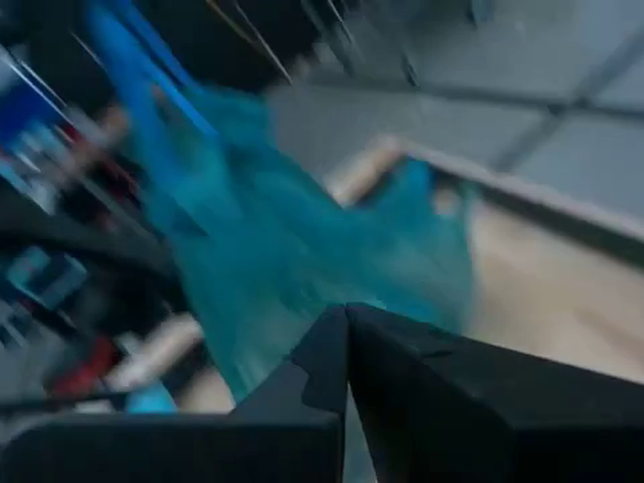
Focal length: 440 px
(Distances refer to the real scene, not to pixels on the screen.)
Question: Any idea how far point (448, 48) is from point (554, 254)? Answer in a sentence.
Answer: Measured in 3D, the distance from point (448, 48) to point (554, 254) is 2.76 metres.

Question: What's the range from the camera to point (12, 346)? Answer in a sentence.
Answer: The depth of point (12, 346) is 2.55 metres.

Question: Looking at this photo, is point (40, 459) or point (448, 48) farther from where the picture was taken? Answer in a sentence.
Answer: Checking point (40, 459) against point (448, 48), the farther from the camera turns out to be point (448, 48).

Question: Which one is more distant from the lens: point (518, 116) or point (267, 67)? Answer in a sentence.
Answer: Between point (267, 67) and point (518, 116), the one that lies farther from the camera is point (267, 67).

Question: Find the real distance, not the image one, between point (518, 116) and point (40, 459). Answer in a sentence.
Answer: The vector from point (518, 116) to point (40, 459) has a length of 2.18 metres.

